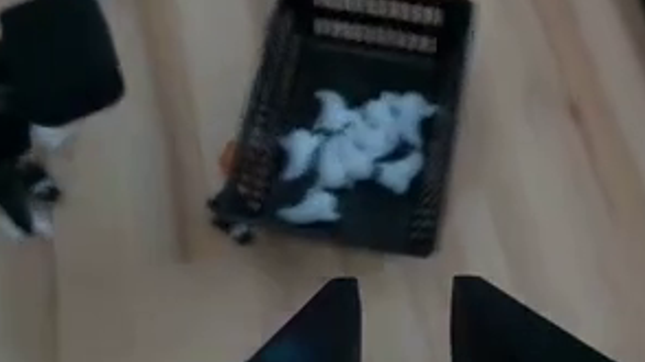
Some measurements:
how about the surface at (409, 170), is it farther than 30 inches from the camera no
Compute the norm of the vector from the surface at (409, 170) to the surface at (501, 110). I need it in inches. 2.9
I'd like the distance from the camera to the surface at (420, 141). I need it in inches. 16.7
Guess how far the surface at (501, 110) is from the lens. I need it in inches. 17.3
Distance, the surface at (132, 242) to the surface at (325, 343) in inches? 13.9
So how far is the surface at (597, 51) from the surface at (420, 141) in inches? 5.3
